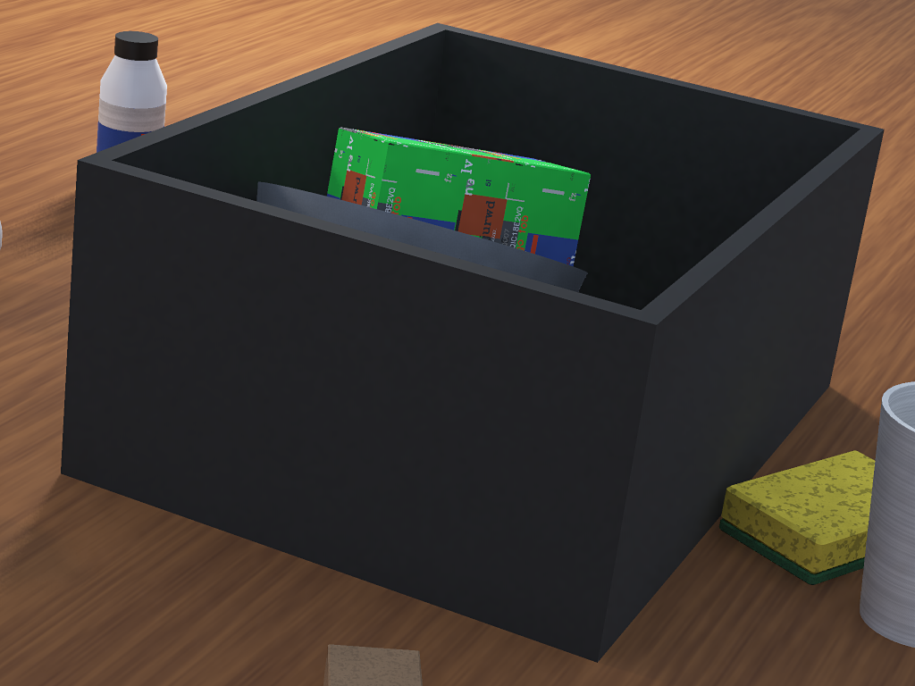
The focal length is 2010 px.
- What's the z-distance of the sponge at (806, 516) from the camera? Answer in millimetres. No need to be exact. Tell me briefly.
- Estimated at 1039 mm.
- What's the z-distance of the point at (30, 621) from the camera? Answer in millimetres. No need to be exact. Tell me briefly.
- Estimated at 904 mm.
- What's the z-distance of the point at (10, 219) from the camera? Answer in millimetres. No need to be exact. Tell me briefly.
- Estimated at 1365 mm.
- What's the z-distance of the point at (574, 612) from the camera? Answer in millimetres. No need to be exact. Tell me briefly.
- Estimated at 928 mm.
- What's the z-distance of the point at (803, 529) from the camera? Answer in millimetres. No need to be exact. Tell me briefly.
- Estimated at 1025 mm.
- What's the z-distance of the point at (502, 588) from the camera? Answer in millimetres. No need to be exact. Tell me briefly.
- Estimated at 941 mm.
